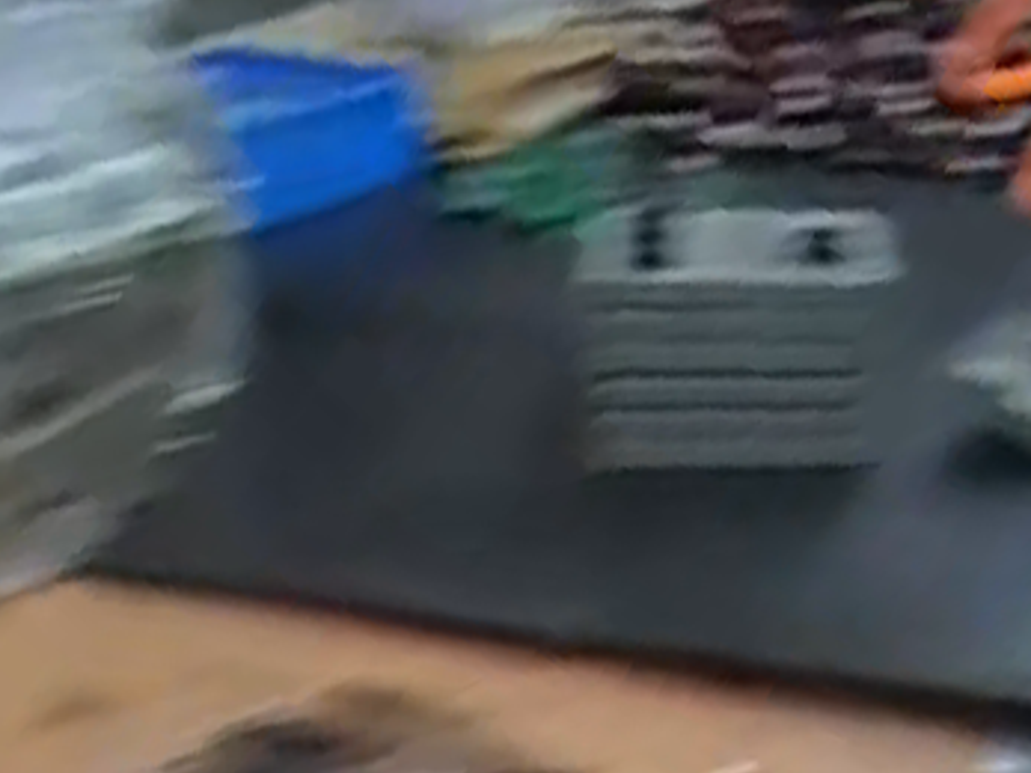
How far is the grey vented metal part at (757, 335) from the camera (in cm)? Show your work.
Edge pixels: (573, 298), (899, 298)
Actual size ~ 16.6 cm
Size in pixels = 899 - 573 = 326 px
Focal length ~ 1970 px
Distance = focal length * actual size / size in pixels = 1970 * 16.6 / 326 = 100.3 cm
